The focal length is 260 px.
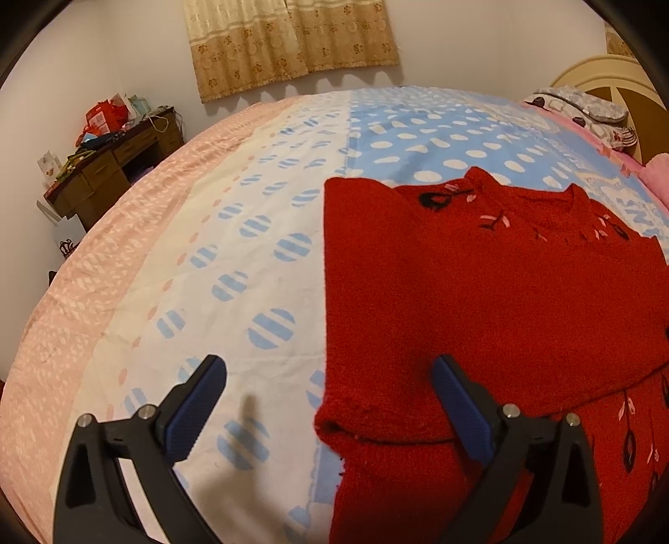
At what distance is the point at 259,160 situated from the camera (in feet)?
1.161

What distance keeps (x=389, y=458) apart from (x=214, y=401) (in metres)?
0.078

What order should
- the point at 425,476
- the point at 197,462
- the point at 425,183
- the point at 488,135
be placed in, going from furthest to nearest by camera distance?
the point at 488,135, the point at 425,183, the point at 197,462, the point at 425,476

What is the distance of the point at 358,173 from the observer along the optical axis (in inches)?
10.14

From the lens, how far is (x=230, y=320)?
0.164 metres

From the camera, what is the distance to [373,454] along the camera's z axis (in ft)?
0.288

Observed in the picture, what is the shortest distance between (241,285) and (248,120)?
72.2 cm

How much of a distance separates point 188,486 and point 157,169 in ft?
2.243

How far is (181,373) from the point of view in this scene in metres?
0.141

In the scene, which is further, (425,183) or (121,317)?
(425,183)

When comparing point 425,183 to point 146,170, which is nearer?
point 425,183

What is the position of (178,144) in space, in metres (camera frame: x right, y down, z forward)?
(-1.272, -1.217, 1.683)

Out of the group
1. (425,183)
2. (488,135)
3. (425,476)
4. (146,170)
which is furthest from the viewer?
(146,170)

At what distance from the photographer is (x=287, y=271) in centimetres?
18.5

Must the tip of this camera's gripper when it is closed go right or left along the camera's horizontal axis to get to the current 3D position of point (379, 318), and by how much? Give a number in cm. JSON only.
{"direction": "right", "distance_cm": 2.4}

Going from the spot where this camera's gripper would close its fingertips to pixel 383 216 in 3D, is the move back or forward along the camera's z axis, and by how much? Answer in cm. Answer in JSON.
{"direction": "forward", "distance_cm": 2.2}

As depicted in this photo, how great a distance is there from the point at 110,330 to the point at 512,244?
0.351 metres

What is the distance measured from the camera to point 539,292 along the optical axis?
11.5cm

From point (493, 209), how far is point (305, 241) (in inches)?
6.62

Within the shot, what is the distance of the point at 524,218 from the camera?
0.565 feet

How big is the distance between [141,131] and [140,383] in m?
2.043

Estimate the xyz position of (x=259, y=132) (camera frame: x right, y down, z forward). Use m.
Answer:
(-0.151, -0.342, 0.486)

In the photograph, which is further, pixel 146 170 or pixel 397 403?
pixel 146 170

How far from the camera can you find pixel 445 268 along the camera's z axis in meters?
0.142

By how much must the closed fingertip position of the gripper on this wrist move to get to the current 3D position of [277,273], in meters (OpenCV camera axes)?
(-0.036, -0.044, 0.055)

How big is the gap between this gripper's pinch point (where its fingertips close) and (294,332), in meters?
0.028

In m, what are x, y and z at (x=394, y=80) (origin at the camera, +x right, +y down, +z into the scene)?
(0.500, -1.521, 1.402)
